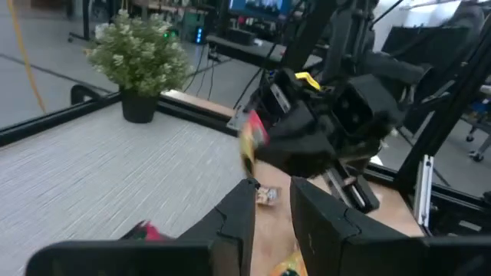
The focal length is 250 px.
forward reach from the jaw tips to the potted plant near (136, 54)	14.6 inches
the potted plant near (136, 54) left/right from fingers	Left: 8.2 inches
